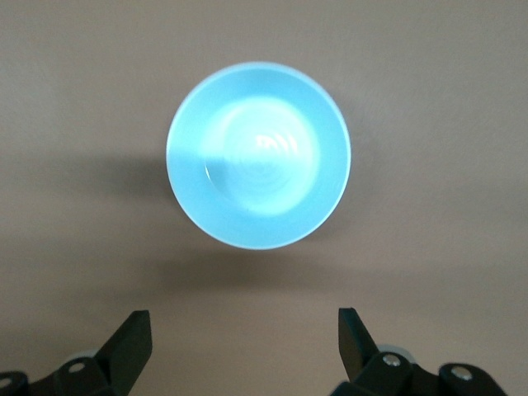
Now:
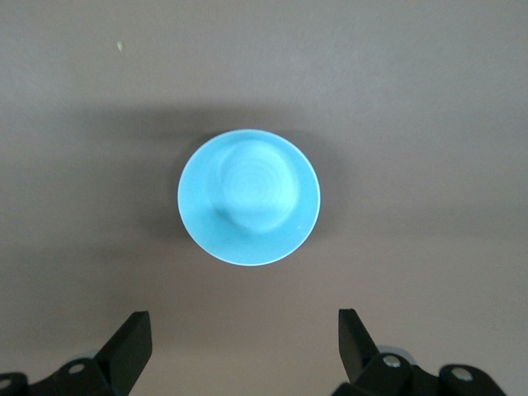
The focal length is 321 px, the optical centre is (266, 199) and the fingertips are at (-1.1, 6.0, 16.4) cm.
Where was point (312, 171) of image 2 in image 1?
[342, 127]
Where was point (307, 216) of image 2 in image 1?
[329, 191]
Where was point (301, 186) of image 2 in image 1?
[324, 150]
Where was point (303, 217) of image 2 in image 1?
[323, 193]
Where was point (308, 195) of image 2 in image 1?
[333, 162]
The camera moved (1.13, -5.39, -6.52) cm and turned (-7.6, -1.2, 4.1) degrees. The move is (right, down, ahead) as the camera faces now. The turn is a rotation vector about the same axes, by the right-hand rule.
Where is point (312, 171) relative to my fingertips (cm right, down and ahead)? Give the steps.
In image 1: (342, 127)
Lens distortion: small
Without the rotation = (342, 127) rotated by (7.6, 1.2, -4.1) degrees = (345, 74)
Disparity in y = 74 - 171 = -97 px
Pixels from centre = 74 - 199 = -125 px
Depth = (focal length * move down - pixels from centre * move ahead) / disparity = (321 * (-5.39) - (-125) * (-6.52)) / (-97) = (-1730.19 - 815) / (-97) = -2545.19 / (-97) = 26.2 cm
Right of the camera = (x - centre x) * depth / focal length = (312 - 266) * 26.2 / 321 = 3.8 cm
Down from the camera = (y - centre y) * depth / focal length = (171 - 199) * 26.2 / 321 = -2.3 cm
Offset = (right, down, depth) - fingertips = (3.8, -2.3, 26.2) - (-1.1, 6.0, 16.4) = (4.9, -8.3, 9.8) cm
Would the fingertips close on that exact spot? no
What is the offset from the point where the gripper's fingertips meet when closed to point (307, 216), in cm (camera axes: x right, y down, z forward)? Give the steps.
In image 1: (329, 191)
Lens distortion: small
Without the rotation = (329, 191) rotated by (7.6, 1.2, -4.1) degrees = (335, 143)
Disparity in y = 143 - 216 = -73 px
Pixels from centre = 143 - 199 = -56 px
Depth = (focal length * move down - pixels from centre * move ahead) / disparity = (321 * (-5.39) - (-56) * (-6.52)) / (-73) = (-1730.19 - 365.12) / (-73) = -2095.31 / (-73) = 28.7 cm
Right of the camera = (x - centre x) * depth / focal length = (307 - 266) * 28.7 / 321 = 3.7 cm
Down from the camera = (y - centre y) * depth / focal length = (216 - 199) * 28.7 / 321 = 1.5 cm
Offset = (right, down, depth) - fingertips = (3.7, 1.5, 28.7) - (-1.1, 6.0, 16.4) = (4.8, -4.5, 12.3) cm
Would the fingertips close on that exact spot? no
